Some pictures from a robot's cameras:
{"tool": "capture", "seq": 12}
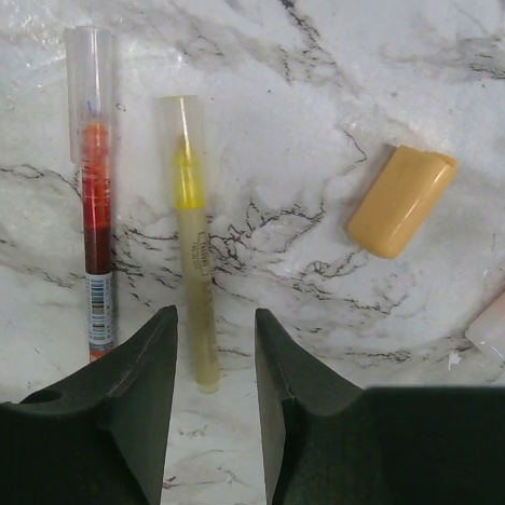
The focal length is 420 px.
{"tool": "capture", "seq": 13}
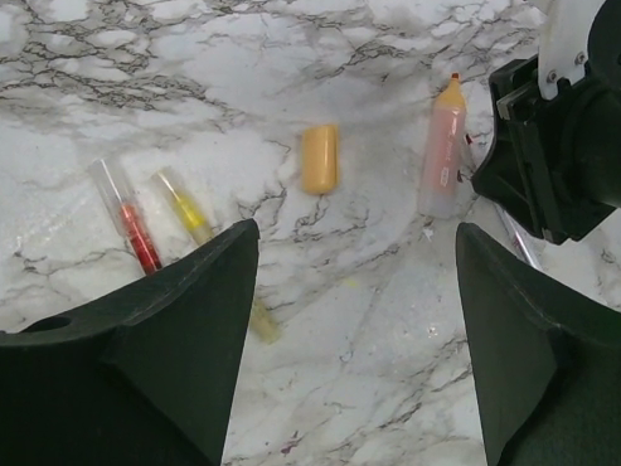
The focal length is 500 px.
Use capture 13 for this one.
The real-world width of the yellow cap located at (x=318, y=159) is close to 23 millimetres.
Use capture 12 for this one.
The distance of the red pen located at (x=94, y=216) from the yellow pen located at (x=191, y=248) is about 37 millimetres.
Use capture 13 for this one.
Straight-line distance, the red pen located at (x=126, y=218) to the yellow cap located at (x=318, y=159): 113 millimetres.
